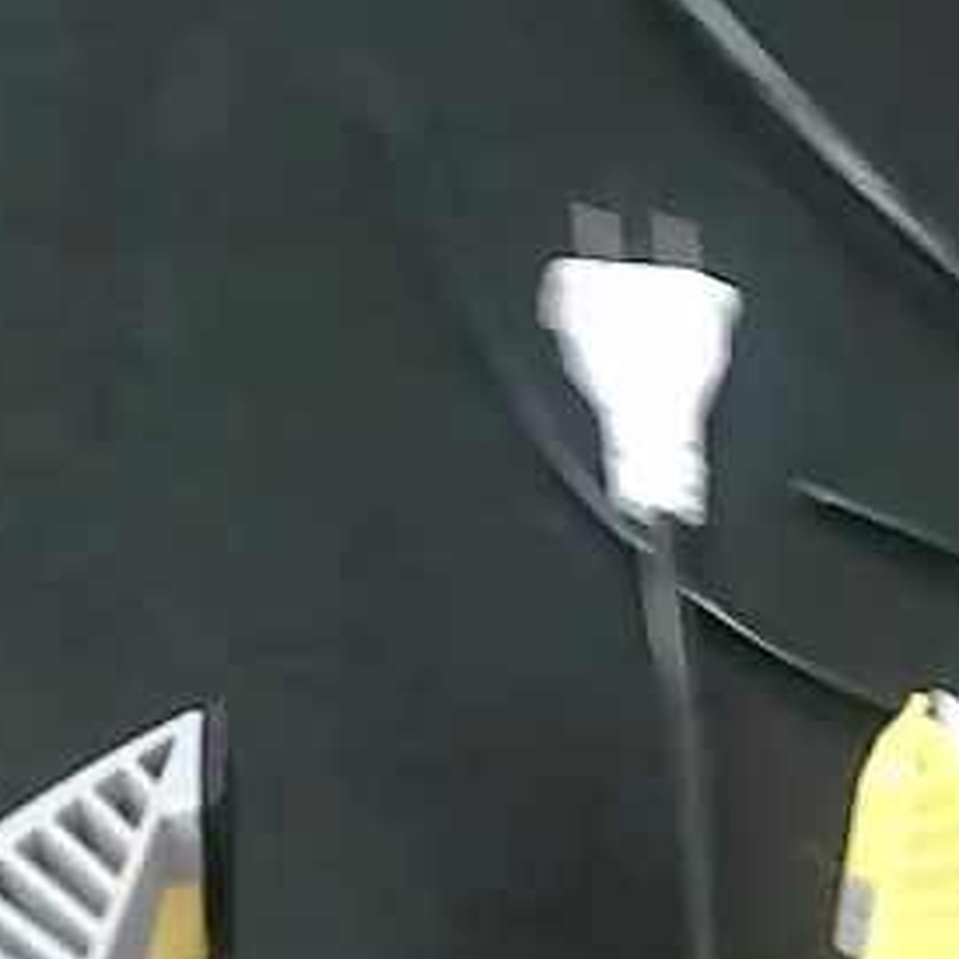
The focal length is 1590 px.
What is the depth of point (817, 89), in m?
0.268
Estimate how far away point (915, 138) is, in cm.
26.6
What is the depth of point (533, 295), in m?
0.247
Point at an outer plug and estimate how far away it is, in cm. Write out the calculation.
Position in the image: (635, 358)
Edge pixels: (561, 351), (723, 380)
Apparent size = sqrt((723 - 561)**2 + (380 - 351)**2) = 165 px
True size ~ 2.4 cm
Depth = focal length * true size / apparent size = 1590 * 2.4 / 165 = 23.1 cm
